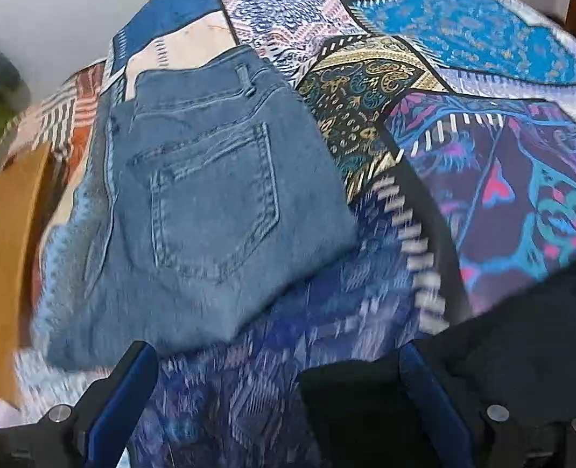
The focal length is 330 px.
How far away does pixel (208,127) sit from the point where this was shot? 11.6 inches
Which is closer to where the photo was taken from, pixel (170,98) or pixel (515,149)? pixel (515,149)
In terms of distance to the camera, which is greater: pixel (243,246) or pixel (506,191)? pixel (243,246)
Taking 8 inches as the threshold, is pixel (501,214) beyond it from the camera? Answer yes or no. no
